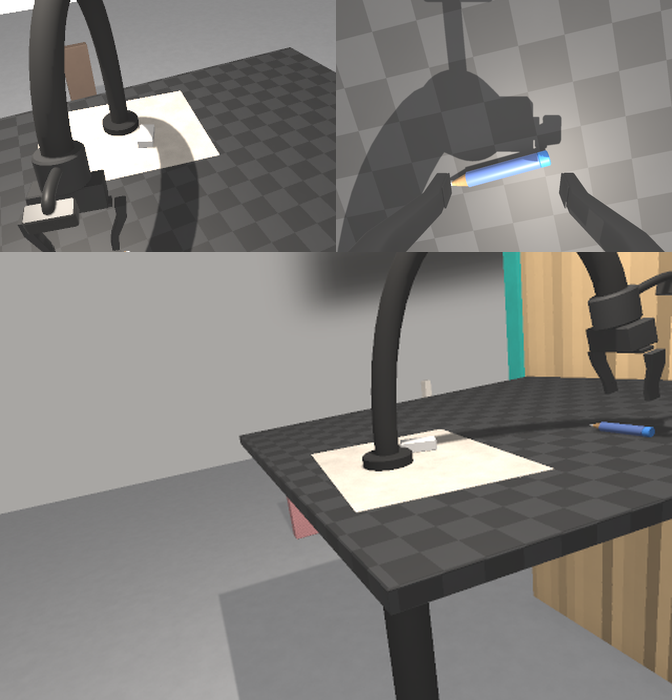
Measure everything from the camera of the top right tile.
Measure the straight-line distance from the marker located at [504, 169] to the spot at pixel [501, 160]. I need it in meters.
0.017 m.

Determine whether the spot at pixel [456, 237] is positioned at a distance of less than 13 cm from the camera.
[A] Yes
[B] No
[B] No

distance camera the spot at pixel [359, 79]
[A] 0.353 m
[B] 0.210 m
[B] 0.210 m

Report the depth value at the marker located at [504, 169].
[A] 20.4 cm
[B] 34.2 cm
[A] 20.4 cm

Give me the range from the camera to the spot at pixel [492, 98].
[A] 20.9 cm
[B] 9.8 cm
[A] 20.9 cm

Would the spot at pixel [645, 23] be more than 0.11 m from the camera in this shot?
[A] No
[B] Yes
[B] Yes

